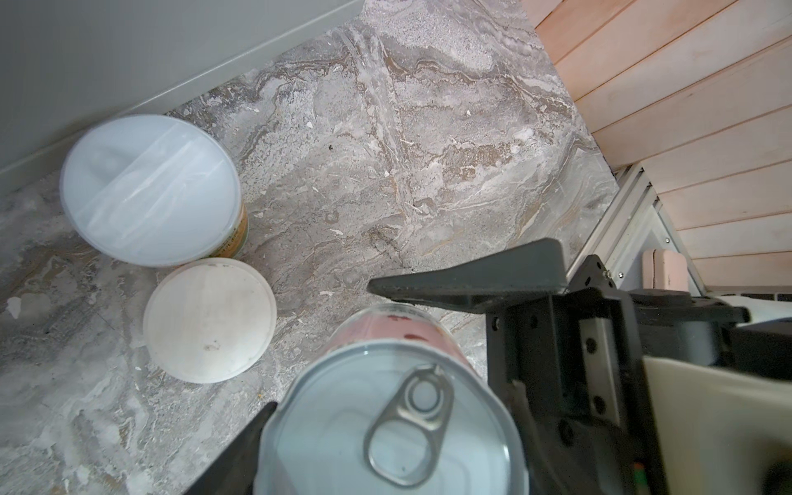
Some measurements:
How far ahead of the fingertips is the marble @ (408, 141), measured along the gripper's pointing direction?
26.6cm.
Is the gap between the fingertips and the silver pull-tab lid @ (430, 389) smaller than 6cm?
Yes.
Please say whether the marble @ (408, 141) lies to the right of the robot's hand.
Yes.
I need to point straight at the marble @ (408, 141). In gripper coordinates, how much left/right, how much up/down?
Right 2.7cm and up 5.4cm.
